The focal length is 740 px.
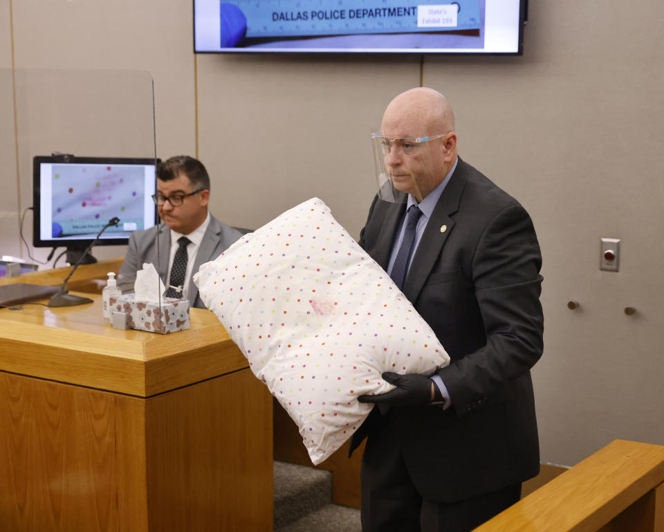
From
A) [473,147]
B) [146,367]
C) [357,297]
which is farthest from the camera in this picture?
[473,147]

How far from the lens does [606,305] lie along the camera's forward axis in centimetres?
277

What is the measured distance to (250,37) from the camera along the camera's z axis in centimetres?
330

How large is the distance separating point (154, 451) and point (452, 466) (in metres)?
0.74

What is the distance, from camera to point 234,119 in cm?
346

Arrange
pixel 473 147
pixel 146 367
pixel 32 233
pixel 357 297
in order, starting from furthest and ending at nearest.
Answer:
pixel 473 147
pixel 32 233
pixel 146 367
pixel 357 297

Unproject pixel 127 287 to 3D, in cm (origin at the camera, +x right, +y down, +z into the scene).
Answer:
(-58, 6, 209)

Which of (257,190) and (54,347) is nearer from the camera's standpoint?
(54,347)

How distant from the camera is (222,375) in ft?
6.61

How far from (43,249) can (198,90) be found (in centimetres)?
130

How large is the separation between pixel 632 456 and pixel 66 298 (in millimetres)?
1630

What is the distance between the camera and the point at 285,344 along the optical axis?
1465mm

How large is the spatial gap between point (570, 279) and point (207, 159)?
5.78 ft

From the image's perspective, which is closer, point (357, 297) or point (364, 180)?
point (357, 297)

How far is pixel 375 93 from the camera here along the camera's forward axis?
10.3 ft

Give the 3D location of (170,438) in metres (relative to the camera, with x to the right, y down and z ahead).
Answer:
(-0.40, 0.43, 1.86)

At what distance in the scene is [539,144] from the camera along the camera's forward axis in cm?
283

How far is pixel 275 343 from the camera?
4.85ft

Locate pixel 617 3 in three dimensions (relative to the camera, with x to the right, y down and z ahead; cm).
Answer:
(101, -93, 264)

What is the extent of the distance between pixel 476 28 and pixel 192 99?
55.4 inches

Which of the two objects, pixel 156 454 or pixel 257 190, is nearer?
pixel 156 454

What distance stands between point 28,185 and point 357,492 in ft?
5.25

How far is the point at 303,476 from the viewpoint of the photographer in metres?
2.81
